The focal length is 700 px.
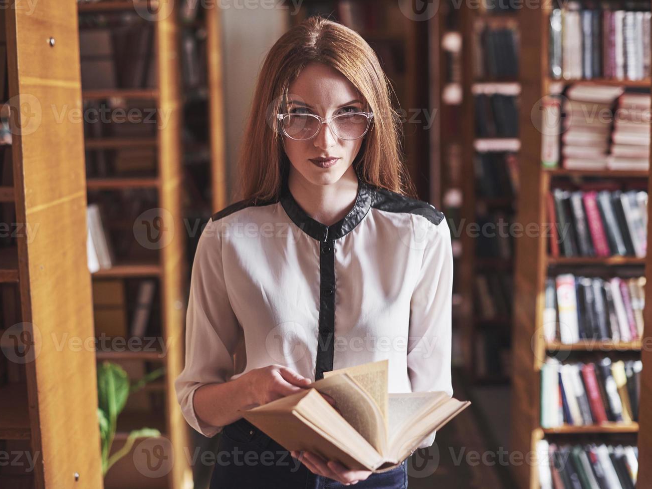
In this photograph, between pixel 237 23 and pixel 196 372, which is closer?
pixel 196 372

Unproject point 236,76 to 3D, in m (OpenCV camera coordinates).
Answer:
(-0.63, -1.18, 4.91)

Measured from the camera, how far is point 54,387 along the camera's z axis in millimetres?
1455

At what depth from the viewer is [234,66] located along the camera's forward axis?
16.1 feet

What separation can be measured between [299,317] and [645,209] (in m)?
2.02

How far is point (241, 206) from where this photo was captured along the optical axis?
1306 millimetres

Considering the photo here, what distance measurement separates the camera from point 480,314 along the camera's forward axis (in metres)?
4.22

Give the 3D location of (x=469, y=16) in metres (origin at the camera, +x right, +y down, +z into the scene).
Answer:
(0.83, -1.31, 4.03)

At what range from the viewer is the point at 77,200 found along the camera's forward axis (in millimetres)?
1606

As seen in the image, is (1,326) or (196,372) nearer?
(196,372)

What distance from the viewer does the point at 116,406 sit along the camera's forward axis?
268 centimetres

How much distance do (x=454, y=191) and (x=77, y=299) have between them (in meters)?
3.64

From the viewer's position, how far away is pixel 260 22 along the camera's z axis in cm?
491

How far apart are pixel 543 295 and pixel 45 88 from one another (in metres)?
1.97

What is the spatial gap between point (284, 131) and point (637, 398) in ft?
6.94

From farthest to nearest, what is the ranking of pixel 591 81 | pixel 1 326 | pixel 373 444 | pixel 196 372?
pixel 591 81 → pixel 1 326 → pixel 196 372 → pixel 373 444

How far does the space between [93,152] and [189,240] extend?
928 millimetres

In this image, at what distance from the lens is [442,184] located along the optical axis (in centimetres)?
462

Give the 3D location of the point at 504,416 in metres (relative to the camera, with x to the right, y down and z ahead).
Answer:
(0.97, 0.94, 3.81)

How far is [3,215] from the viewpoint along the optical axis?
164 cm

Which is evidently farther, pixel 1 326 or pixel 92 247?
pixel 92 247

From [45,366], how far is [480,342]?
322 cm

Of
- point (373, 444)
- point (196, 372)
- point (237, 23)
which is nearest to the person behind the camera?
point (373, 444)
